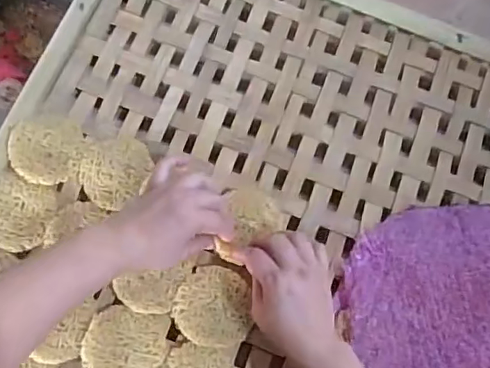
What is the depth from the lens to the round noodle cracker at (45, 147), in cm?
54.3
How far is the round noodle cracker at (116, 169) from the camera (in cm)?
53.9
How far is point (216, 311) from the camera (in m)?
0.508
